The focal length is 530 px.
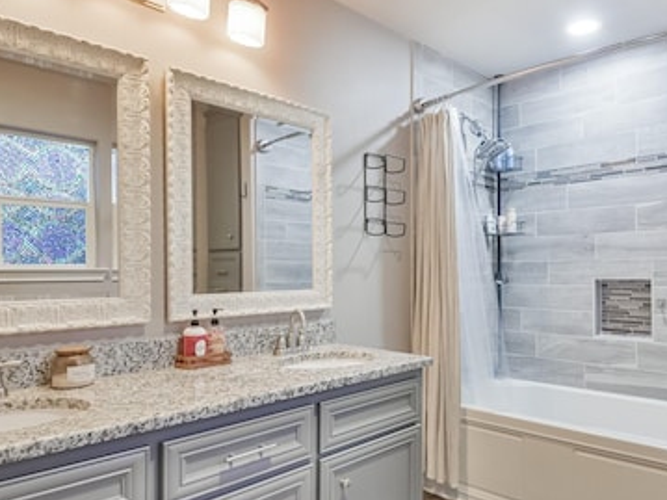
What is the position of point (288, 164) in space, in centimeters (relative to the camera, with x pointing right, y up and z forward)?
(-18, 37, 243)

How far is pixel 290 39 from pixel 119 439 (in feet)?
5.93

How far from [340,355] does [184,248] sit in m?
0.76

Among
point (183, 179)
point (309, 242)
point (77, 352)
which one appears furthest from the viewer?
point (309, 242)

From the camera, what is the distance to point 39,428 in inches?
50.9

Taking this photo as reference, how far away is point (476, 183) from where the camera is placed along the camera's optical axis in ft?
10.6

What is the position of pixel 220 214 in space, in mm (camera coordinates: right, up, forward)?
(-428, 133, 2195)

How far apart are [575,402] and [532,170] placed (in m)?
1.48

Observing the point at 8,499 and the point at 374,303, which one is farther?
the point at 374,303

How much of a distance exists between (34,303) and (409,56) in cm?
218

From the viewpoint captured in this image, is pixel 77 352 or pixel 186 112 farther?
pixel 186 112

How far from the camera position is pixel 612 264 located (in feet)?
9.63

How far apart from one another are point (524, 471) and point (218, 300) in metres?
1.63

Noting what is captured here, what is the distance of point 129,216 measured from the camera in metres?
1.94

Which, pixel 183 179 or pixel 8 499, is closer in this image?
pixel 8 499

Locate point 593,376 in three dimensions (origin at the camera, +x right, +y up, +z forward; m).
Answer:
(1.57, -0.76, 2.99)

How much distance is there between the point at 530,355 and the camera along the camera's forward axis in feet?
10.8

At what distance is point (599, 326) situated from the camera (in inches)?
118

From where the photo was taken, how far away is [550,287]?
3.21m

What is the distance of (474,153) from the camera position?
325cm

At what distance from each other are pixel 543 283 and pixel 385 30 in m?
1.77

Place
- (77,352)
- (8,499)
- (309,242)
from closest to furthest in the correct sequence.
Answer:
(8,499), (77,352), (309,242)

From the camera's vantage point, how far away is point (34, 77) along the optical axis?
181cm
